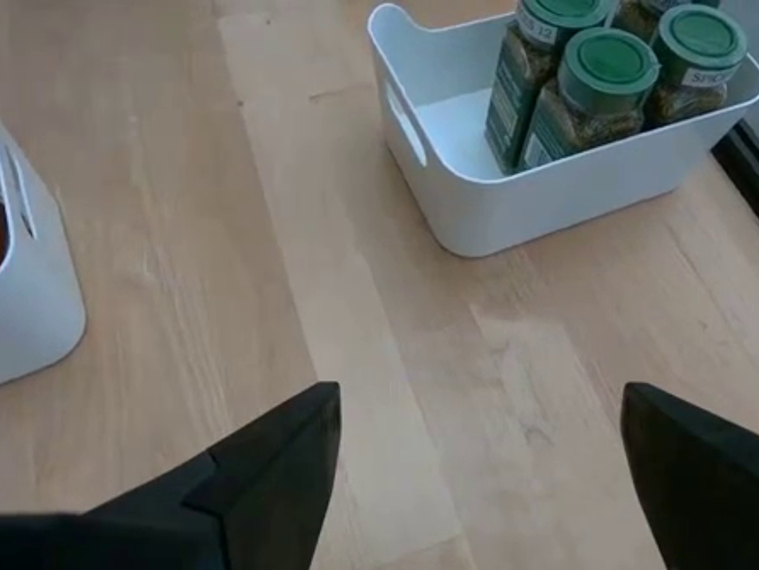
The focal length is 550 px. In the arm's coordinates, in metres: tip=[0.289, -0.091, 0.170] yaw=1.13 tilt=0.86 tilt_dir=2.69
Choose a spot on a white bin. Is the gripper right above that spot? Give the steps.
White bin: pixel (489, 211)
Spot straight below the gripper: (446, 523)
Offset right in the picture ~ 0.020 m
Offset up in the picture ~ 0.141 m
Picture right, in the arm's axes = (cos(yaw), sin(yaw)) = (cos(1.13), sin(1.13)) = (0.427, 0.904)
Picture up, in the arm's axes = (-sin(yaw), cos(yaw)) = (-0.904, 0.427)
Move = offset right * picture right + offset up * picture up = 0.020 * (0.427, 0.904) + 0.141 * (-0.904, 0.427) = (-0.119, 0.078) m
Goal = tip + move = (0.289, -0.091) + (-0.119, 0.078) = (0.170, -0.013) m
Distance to move = sqrt((-0.119)**2 + 0.078**2) = 0.142 m
Lined up (within 0.02 m)? 0.142 >= 0.02, so no
